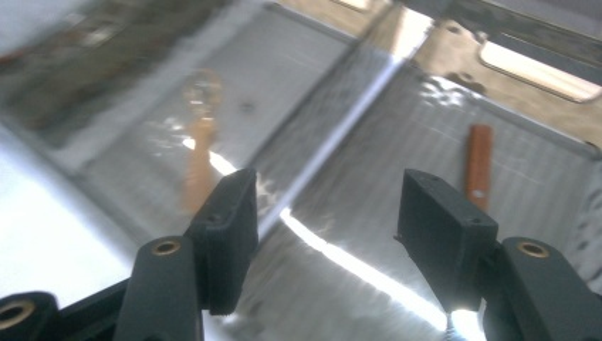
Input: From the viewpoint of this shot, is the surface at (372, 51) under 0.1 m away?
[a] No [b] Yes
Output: a
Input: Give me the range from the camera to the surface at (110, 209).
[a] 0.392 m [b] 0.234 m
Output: b
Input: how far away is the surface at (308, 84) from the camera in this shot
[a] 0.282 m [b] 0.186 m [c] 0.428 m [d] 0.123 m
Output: a
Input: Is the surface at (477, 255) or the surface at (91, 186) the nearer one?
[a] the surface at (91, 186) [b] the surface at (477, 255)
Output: b
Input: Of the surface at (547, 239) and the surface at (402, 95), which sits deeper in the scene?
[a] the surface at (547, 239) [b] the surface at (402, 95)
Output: b
